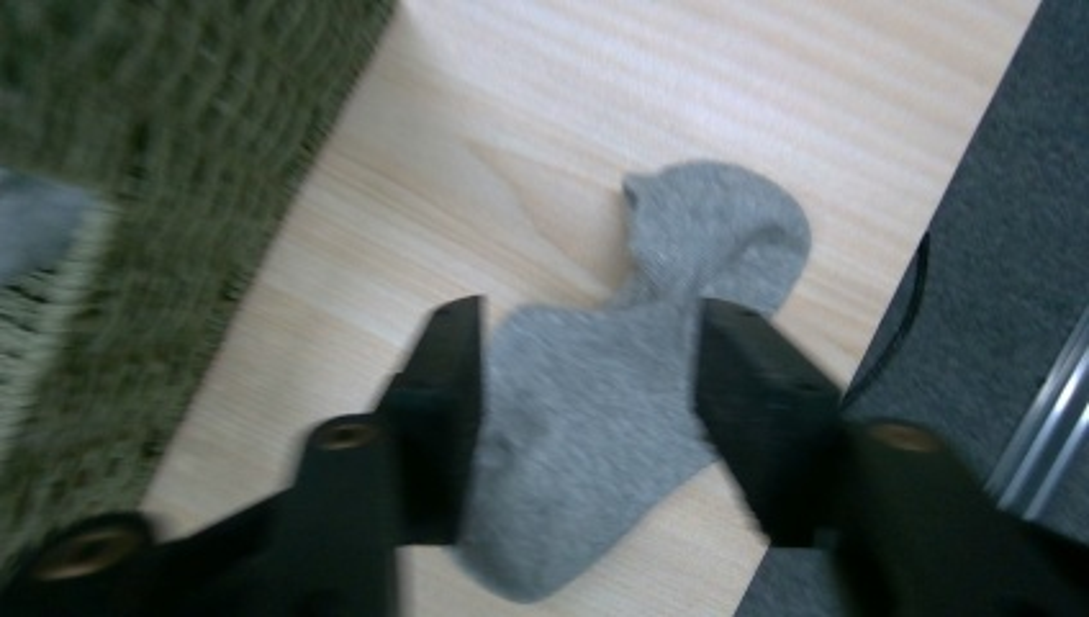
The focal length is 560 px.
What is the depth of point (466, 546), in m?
0.169
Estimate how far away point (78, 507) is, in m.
0.152
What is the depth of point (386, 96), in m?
0.180
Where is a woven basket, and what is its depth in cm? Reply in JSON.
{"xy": [142, 165], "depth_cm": 11.4}
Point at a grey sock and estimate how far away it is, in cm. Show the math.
Location: (617, 386)
Opposite edges: (460, 558), (782, 194)
Apparent size = √((782 − 460)² + (558 − 194)²) = 486 px
Physical size ≈ 14.6 cm
Distance = focal length × physical size / apparent size = 560 × 14.6 / 486 = 16.8 cm
